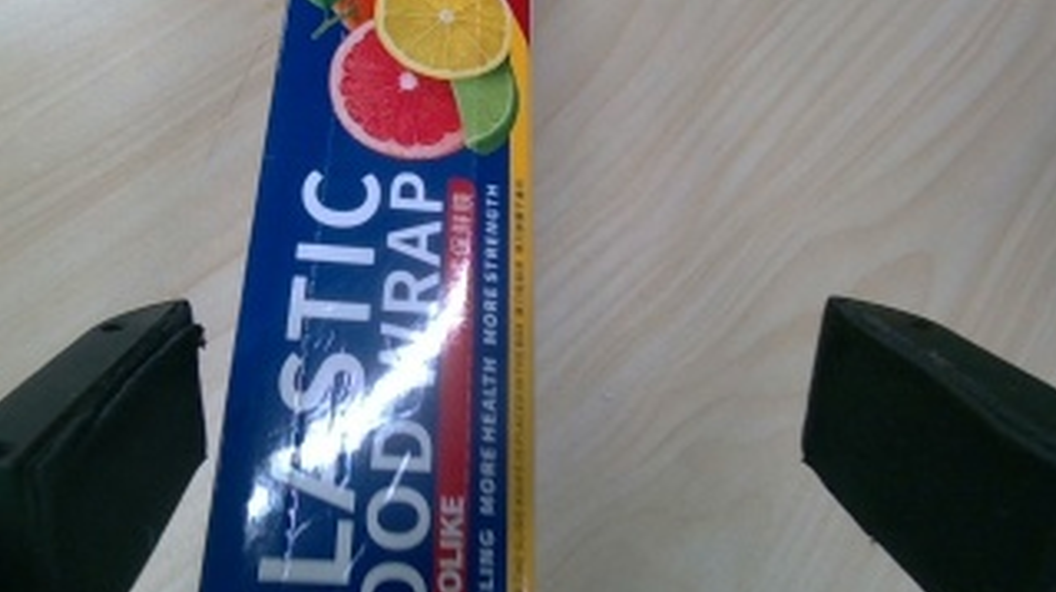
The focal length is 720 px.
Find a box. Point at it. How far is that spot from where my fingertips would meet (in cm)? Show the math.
Where the fingertips would meet: at (495, 335), depth ≈ 11.4 cm
Box: at (369, 547), depth ≈ 10.7 cm
Forward = object depth − fingertip depth = 10.7 − 11.4 = -0.7 cm
Right of the fingertips ≈ -1.9 cm
Down from the fingertips ≈ 3.1 cm
Distance = √(forward² + right² + down²) = √((-0.7)² + (-1.9)² + 3.1²) = 3.7 cm
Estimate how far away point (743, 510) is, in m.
0.174
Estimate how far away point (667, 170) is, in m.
0.207
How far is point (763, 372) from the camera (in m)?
0.188
